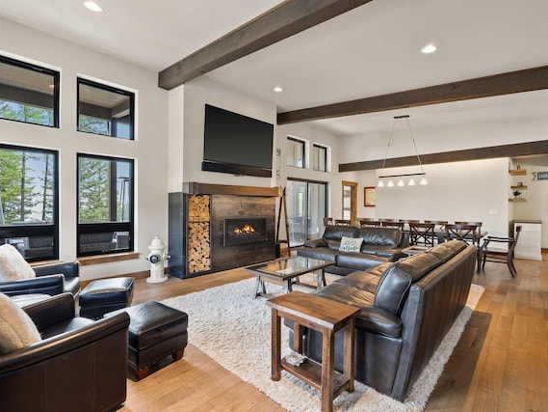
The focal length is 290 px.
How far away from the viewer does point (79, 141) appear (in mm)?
4198

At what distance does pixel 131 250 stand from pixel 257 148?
310 centimetres

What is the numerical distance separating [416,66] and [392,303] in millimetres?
3983

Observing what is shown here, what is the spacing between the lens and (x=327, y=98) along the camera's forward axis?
604cm

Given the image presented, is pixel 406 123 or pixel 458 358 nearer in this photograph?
pixel 458 358

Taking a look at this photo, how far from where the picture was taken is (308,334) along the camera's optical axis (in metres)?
2.24

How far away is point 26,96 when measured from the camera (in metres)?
3.86

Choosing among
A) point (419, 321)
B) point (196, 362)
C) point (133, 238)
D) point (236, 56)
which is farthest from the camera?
point (133, 238)

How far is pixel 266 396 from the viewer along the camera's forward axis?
6.45 feet

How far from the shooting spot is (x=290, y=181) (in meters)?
7.90

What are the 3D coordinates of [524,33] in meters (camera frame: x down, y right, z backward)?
(-2.06, 2.99, -3.53)

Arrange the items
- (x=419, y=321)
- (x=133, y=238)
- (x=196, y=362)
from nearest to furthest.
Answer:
(x=419, y=321) → (x=196, y=362) → (x=133, y=238)

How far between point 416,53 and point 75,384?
16.3ft

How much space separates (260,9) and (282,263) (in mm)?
3115

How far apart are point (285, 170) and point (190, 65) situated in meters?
3.69

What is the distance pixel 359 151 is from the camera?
359 inches

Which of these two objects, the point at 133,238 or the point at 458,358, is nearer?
the point at 458,358

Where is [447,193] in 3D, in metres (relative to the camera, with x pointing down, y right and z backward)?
(-0.34, 4.76, -8.09)

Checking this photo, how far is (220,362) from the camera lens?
93.1 inches

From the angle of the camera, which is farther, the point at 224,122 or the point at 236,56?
the point at 224,122

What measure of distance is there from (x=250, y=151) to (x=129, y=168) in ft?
7.59

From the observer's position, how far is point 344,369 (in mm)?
1956

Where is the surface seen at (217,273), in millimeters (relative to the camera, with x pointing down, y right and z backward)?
(1222, -1031, -5293)
